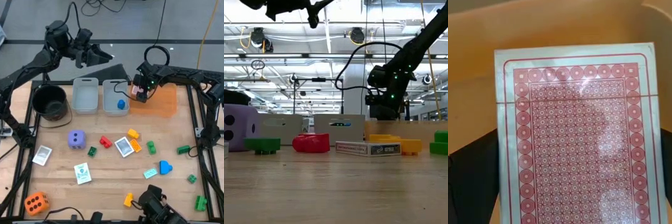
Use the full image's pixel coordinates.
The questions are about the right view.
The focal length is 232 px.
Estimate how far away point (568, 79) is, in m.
0.091
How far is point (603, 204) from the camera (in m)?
0.088
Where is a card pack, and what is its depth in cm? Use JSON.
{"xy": [580, 116], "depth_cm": 9.1}
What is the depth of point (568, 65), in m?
0.091
